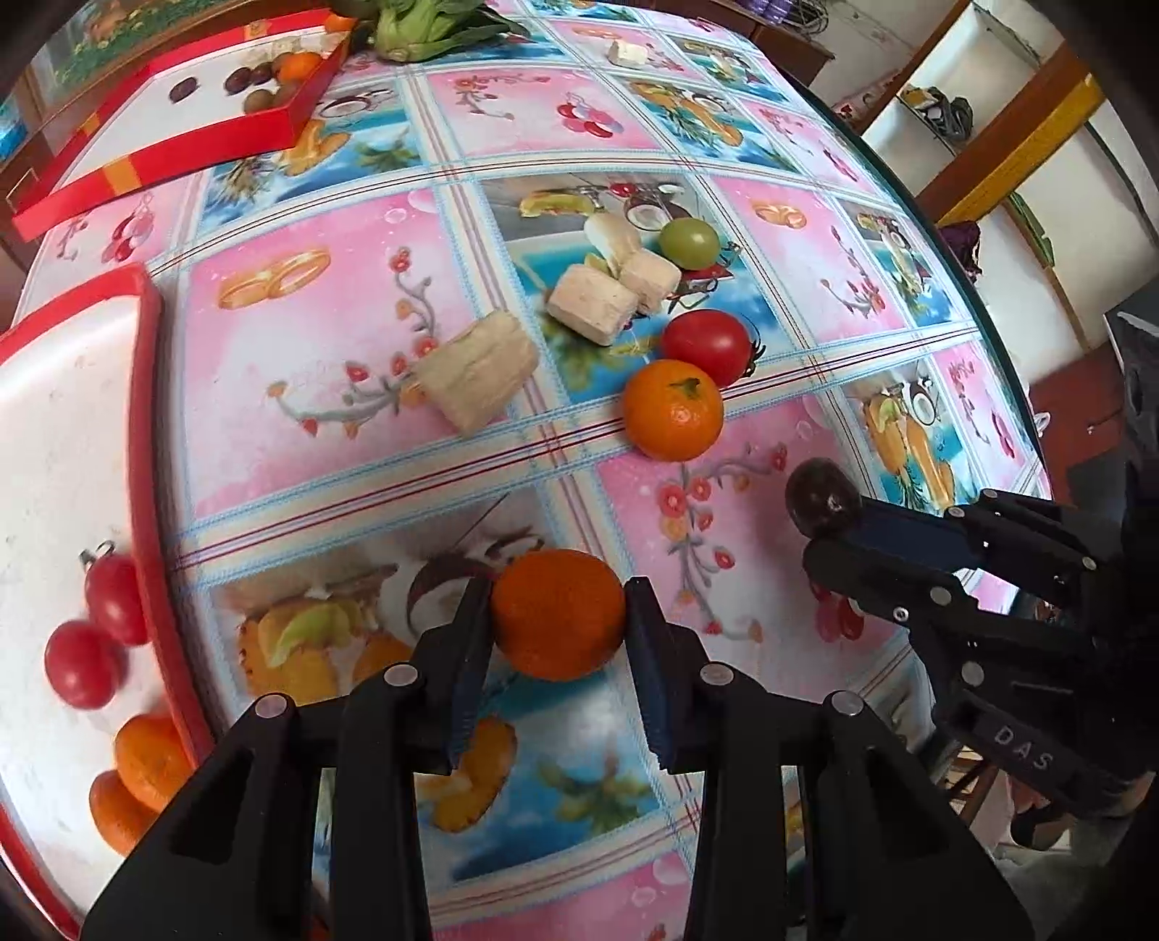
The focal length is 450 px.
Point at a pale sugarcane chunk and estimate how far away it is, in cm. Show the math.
Position in the image: (589, 302)
Edge pixels: (557, 281), (625, 324)
Size in pixels = √((625 − 557)² + (324 − 281)²) = 80 px
True size ≈ 2.8 cm
Depth = focal length × true size ÷ size in pixels = 450 × 2.8 ÷ 80 = 15.8 cm
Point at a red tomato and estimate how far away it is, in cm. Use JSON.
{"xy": [714, 341], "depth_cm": 14.8}
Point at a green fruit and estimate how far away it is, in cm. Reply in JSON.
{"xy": [689, 243], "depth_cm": 17.1}
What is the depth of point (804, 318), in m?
0.202
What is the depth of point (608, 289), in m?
0.146
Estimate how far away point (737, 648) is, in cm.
14.6
